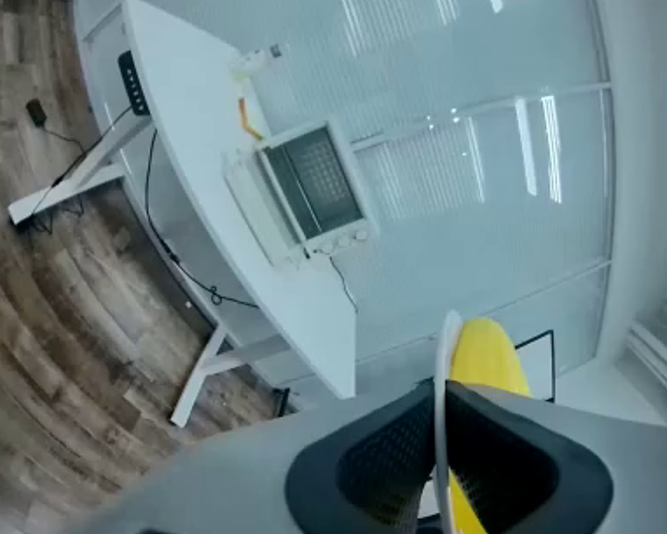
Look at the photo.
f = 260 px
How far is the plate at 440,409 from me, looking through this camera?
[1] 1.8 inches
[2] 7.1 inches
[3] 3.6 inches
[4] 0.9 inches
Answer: 3
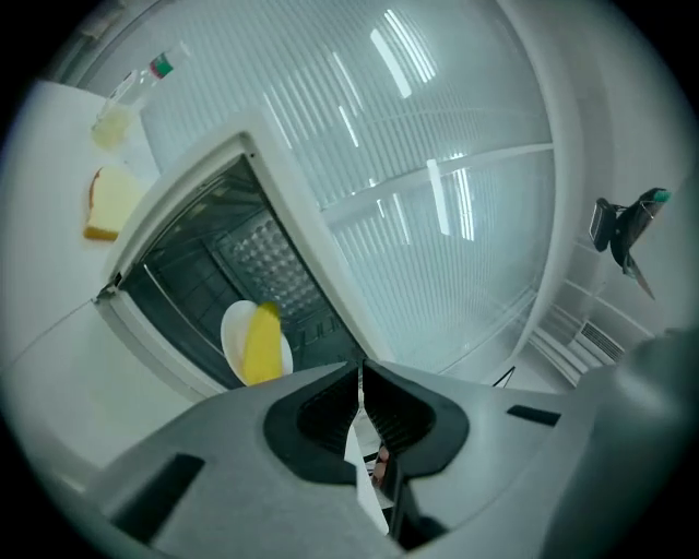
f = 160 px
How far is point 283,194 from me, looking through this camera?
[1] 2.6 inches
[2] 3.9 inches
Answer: 2
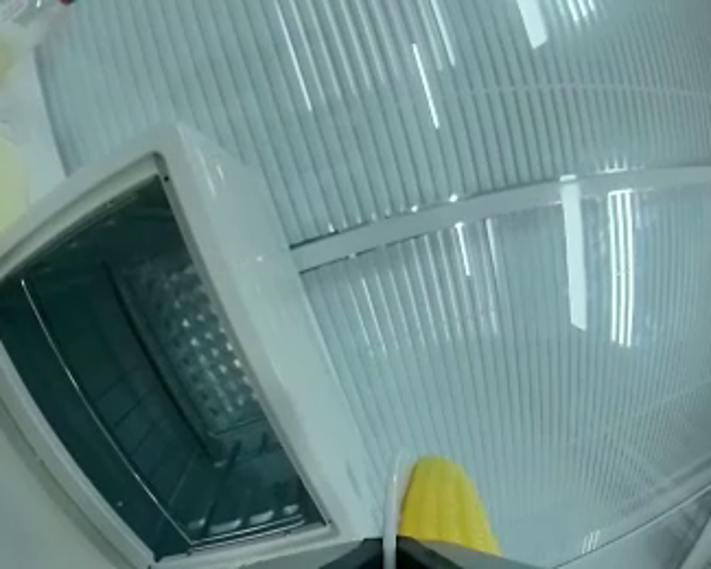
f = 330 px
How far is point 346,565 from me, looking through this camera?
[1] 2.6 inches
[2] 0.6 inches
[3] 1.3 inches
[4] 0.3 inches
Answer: 1
